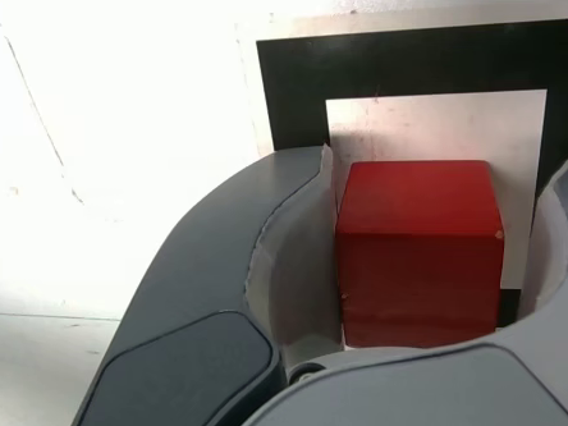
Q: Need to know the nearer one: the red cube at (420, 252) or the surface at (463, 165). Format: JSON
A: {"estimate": "red cube at (420, 252)"}
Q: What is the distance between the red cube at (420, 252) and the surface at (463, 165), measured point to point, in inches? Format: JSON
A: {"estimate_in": 1.6}
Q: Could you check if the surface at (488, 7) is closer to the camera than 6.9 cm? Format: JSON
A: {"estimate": false}
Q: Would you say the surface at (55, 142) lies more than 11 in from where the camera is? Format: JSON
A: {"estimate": false}
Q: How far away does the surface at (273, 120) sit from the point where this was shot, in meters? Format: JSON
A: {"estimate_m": 0.152}
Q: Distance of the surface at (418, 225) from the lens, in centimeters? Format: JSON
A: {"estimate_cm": 11.7}
